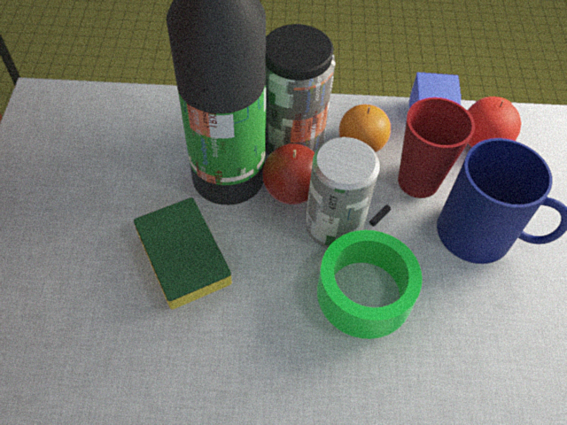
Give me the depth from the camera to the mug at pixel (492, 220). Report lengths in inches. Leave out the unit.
23.1

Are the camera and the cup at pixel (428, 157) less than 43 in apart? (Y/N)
Y

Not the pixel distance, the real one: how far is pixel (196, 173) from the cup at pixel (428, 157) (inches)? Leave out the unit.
10.1

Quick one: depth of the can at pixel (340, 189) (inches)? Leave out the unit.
22.1

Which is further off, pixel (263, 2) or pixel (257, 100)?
pixel (263, 2)

